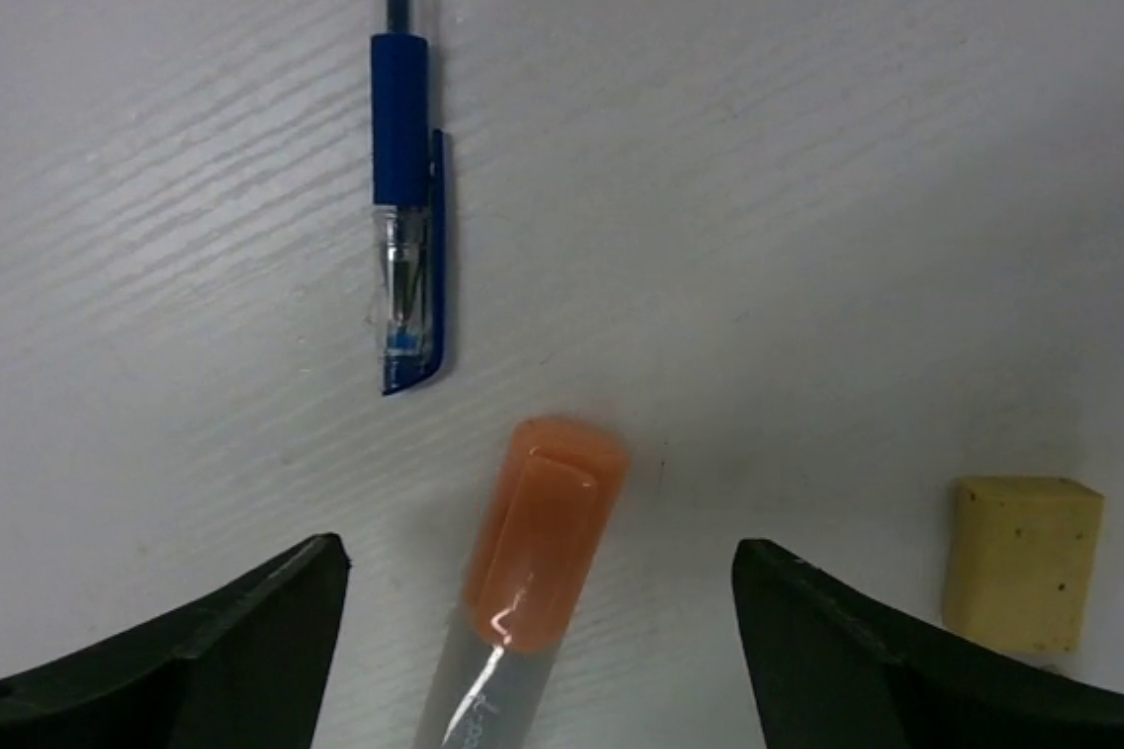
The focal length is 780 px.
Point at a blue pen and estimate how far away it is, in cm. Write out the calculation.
Pixel: (409, 168)
Edge pixels: (373, 186), (444, 184)
Span in the image = sqrt((444 - 373)**2 + (186 - 184)**2) = 71 px
Physical span ~ 1.3 cm
Depth = focal length * physical span / span in the image = 780 * 1.3 / 71 = 14.3 cm
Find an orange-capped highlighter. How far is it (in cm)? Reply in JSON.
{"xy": [563, 471], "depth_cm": 14.9}
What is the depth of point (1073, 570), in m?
0.145
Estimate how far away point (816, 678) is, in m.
0.103
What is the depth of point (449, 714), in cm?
18.0
